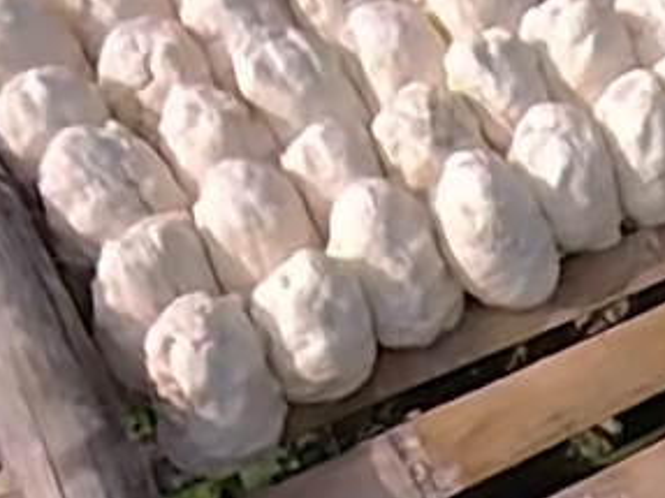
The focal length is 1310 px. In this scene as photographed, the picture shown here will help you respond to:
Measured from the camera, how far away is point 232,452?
69.1 centimetres

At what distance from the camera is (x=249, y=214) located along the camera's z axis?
72.3cm

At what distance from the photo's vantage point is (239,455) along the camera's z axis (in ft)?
2.27

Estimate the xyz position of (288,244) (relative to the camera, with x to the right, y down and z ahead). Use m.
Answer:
(-0.023, -0.003, 0.720)

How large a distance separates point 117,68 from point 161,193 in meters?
0.10

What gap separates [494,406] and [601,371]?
0.213 feet

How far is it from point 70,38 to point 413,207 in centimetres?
23.7

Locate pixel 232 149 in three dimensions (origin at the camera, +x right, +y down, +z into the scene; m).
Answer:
(-0.055, -0.057, 0.758)

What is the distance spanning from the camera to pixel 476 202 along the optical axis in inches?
27.86

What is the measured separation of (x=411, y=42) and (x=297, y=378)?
0.24 metres

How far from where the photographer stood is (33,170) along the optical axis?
29.98 inches

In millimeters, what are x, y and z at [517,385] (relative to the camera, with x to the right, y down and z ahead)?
(104, 77, 728)

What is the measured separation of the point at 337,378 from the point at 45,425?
14.9cm

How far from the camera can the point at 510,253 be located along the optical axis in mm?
726

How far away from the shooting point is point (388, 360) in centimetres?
73.5

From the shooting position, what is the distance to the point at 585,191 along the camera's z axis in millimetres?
742

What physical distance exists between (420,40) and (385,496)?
11.39 inches

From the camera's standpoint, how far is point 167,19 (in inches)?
31.97
